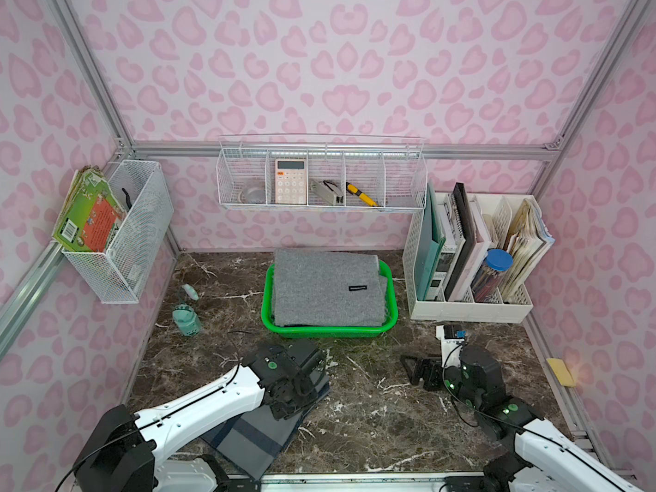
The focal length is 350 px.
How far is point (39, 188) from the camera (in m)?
0.691
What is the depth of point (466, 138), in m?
0.966
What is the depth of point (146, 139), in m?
0.961
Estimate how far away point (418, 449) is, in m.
0.815
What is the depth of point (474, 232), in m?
0.835
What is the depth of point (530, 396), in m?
0.888
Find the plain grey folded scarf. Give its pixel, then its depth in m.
(310, 287), 0.975 m
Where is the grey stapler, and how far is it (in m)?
(333, 194), 0.911 m
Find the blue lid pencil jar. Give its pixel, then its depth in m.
(484, 286), 0.979 m
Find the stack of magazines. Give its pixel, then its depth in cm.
(529, 241), 88.8 cm
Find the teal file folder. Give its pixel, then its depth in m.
(430, 243), 0.821 m
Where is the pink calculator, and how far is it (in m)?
(290, 174), 0.963 m
